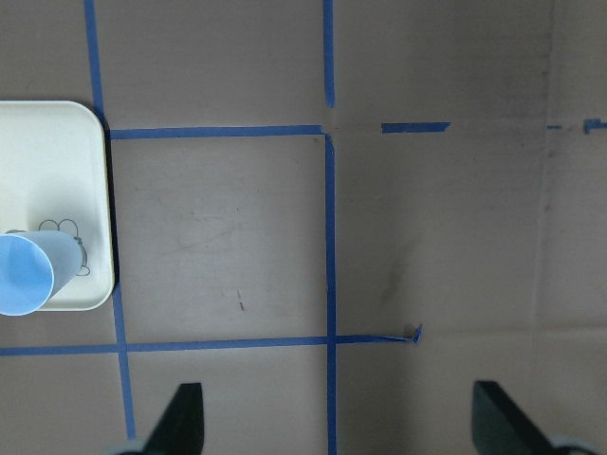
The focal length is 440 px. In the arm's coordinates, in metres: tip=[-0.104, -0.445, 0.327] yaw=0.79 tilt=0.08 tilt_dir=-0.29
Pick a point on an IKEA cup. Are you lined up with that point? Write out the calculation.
IKEA cup: pixel (53, 263)
Going straight down, the gripper lands at: (306, 229)
Error right in the image ≈ -0.236 m
Error up in the image ≈ -0.013 m
Image right, in the arm's axes = (cos(yaw), sin(yaw)) = (cos(0.79), sin(0.79)) = (0.704, 0.710)
Image up, in the arm's axes = (-sin(yaw), cos(yaw)) = (-0.710, 0.704)
Move = error right * image right + error up * image up = -0.236 * (0.704, 0.710) + (-0.013) * (-0.710, 0.704) = (-0.157, -0.177) m
New position = tip + move = (-0.104, -0.445) + (-0.157, -0.177) = (-0.261, -0.622) m
Distance to move = sqrt((-0.157)^2 + (-0.177)^2) = 0.237 m
Lined up (within 0.02 m)? 0.237 >= 0.02, so no
